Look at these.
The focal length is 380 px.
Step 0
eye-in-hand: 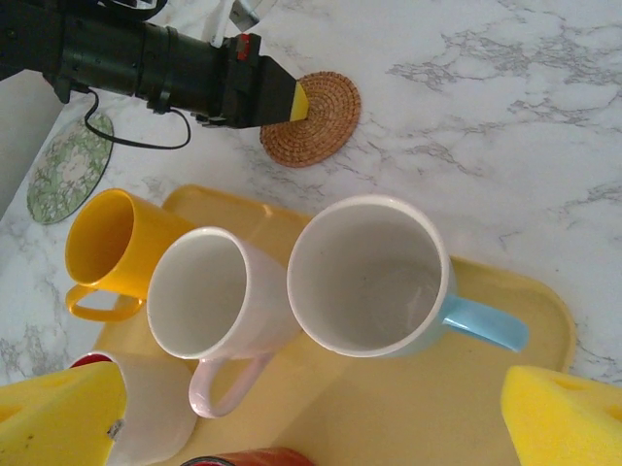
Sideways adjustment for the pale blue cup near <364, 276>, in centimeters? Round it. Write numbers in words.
four centimetres right

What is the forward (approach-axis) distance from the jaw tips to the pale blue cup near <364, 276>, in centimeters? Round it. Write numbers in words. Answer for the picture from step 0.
seventeen centimetres

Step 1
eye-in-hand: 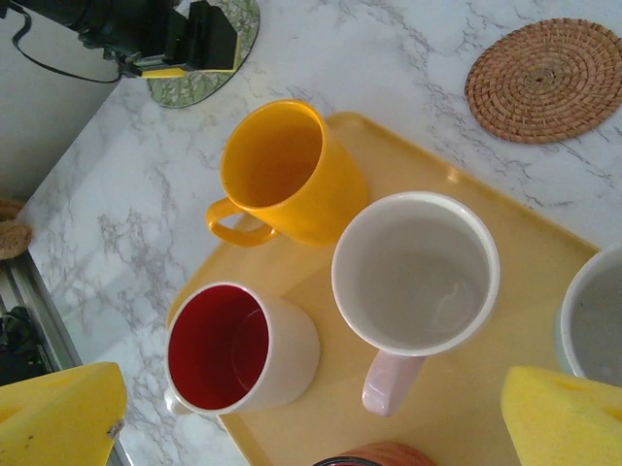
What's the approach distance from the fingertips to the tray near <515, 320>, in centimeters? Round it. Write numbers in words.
thirteen centimetres

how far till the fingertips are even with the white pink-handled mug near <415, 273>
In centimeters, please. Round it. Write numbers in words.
seventeen centimetres

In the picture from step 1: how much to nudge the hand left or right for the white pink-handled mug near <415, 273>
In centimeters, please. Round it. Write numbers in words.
seven centimetres right

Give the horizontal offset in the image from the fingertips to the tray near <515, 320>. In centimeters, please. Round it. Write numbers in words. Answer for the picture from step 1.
thirteen centimetres right

